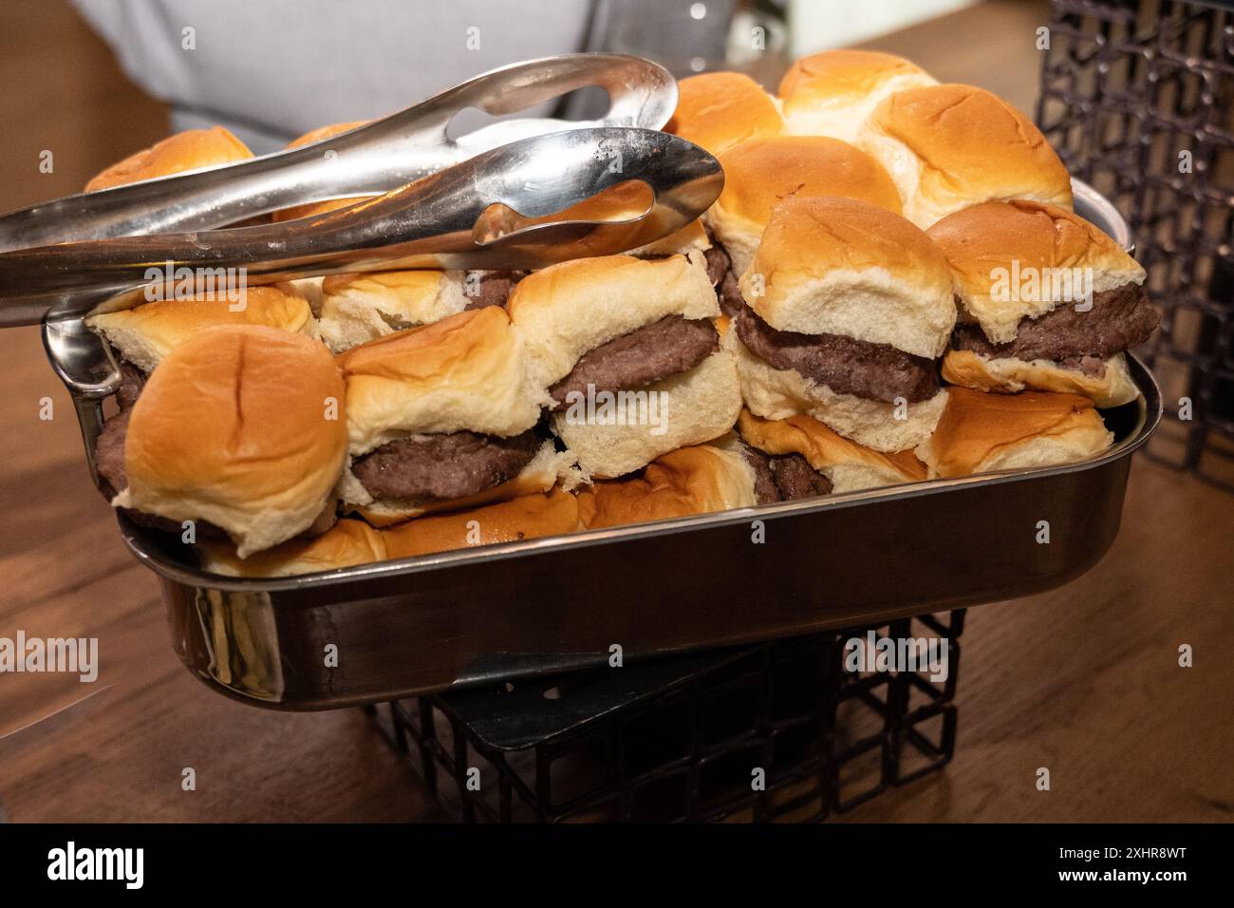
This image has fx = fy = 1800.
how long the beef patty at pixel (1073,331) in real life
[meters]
0.063 meters
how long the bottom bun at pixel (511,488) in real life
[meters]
0.069 meters
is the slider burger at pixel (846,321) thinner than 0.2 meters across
Yes
